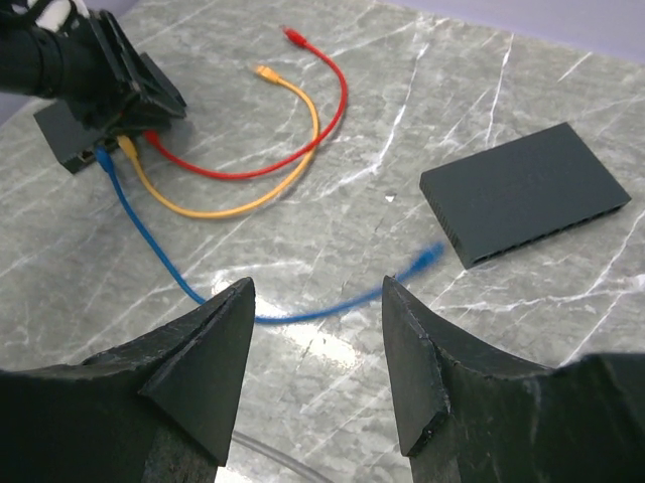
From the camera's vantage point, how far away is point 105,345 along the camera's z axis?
1.201 ft

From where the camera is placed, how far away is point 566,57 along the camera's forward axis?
46.6 centimetres

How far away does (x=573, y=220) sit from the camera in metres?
0.346

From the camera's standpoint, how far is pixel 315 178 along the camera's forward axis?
425mm

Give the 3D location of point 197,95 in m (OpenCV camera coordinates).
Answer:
(-0.169, -0.184, 0.503)

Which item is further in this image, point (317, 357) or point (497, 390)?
point (317, 357)

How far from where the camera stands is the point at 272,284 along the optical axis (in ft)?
1.235

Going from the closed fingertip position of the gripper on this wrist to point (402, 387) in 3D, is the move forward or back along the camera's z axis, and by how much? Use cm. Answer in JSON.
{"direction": "back", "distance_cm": 4.7}

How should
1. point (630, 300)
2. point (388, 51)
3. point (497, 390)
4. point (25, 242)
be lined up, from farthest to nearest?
point (388, 51) > point (25, 242) > point (630, 300) > point (497, 390)

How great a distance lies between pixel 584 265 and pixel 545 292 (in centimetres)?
4.6

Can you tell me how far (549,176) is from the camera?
1.206 ft

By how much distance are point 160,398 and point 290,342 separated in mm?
288

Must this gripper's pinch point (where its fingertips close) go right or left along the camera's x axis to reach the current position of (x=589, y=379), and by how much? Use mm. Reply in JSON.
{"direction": "right", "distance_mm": 28}

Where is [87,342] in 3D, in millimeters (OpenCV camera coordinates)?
(-228, 97, 369)

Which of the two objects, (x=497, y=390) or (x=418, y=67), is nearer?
(x=497, y=390)

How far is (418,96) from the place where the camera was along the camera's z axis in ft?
1.520

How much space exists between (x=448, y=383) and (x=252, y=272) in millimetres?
335

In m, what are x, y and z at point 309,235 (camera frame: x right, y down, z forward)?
(-0.020, -0.003, 0.395)

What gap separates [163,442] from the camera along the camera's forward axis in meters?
0.071

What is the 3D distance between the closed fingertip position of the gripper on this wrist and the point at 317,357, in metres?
0.210

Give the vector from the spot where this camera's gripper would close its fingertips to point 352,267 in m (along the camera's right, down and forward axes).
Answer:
(0.026, 0.008, 0.226)

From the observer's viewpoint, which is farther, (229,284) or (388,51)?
(388,51)

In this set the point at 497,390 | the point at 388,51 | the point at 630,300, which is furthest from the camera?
the point at 388,51

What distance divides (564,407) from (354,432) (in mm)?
307

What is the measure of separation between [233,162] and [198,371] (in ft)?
1.270

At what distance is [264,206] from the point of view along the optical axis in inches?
16.41

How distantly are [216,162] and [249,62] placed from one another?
0.163 m
